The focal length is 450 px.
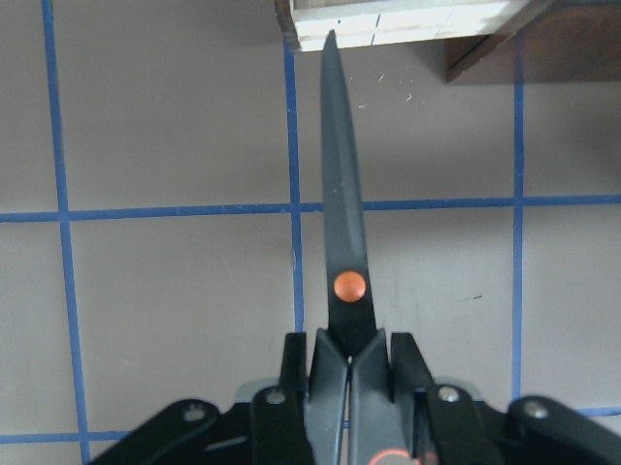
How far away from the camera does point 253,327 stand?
1.562 feet

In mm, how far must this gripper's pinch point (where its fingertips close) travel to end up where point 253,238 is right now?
323

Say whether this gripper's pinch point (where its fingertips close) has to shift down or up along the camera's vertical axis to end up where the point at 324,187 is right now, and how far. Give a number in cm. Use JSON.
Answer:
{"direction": "up", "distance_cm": 7.3}

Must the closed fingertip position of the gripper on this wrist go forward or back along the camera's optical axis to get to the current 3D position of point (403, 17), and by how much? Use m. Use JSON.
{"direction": "forward", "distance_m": 0.148}

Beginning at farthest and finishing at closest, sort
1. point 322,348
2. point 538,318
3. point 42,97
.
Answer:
point 538,318 → point 42,97 → point 322,348

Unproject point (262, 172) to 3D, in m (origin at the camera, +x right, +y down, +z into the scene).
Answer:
(-0.054, -0.061, 0.467)

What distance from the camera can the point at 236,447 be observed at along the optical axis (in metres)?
0.105

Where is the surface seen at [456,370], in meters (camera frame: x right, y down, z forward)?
(0.154, 0.152, 0.489)

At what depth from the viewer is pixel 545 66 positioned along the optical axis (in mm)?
403

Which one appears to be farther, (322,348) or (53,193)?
(53,193)

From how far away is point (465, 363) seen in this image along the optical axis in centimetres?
48.9

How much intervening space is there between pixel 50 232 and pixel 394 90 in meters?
0.384

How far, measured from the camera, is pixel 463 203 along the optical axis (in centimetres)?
47.7

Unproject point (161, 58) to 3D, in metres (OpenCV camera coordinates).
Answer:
(-0.156, -0.176, 0.456)

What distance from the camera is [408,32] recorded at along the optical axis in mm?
336

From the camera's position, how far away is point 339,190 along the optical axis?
14.8 cm

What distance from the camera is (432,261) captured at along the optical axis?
1.576 ft

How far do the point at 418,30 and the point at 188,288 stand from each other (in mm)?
326

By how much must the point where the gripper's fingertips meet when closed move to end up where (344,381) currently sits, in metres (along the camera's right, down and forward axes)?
(-0.002, -0.010, -0.015)

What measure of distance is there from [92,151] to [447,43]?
37.6 centimetres

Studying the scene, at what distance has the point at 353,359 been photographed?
0.482 feet

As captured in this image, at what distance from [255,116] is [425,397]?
1.292ft

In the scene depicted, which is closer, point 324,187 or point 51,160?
point 324,187

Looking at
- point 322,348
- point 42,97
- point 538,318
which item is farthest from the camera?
point 538,318

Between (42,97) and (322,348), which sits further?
(42,97)

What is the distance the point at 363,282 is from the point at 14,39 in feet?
1.593

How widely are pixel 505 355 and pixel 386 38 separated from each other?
0.354 metres
